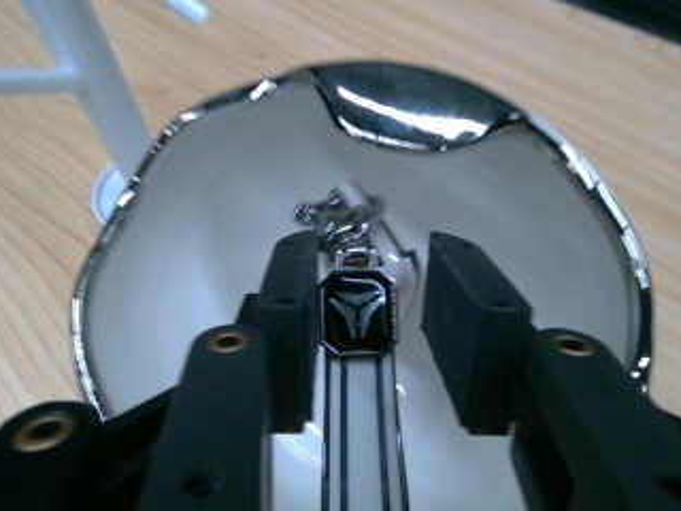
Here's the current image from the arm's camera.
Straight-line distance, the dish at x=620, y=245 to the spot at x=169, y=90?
0.266 m.
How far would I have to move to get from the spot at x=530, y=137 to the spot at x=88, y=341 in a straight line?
0.110 m.
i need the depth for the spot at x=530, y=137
0.099 m.
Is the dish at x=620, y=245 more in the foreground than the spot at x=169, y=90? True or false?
True.
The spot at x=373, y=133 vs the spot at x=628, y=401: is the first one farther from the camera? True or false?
True.
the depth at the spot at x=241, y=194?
0.145 m.
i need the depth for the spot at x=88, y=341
0.107 m.
